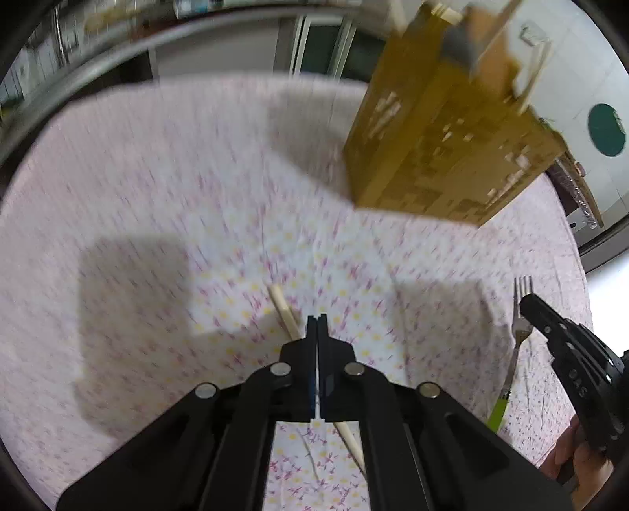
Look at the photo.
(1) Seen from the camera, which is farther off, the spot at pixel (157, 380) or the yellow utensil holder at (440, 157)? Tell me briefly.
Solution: The yellow utensil holder at (440, 157) is the farther one.
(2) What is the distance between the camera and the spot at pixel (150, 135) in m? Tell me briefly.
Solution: Depth: 0.184 m.
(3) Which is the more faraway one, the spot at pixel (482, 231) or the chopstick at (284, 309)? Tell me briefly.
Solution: The spot at pixel (482, 231) sits farther back.
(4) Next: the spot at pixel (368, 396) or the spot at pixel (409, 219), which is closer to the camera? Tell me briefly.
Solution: The nearer one is the spot at pixel (368, 396).
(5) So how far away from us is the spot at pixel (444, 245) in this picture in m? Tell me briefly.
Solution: Roughly 0.198 m from the viewpoint.
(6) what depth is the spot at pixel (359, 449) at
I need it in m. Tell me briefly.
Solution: Close to 0.121 m.
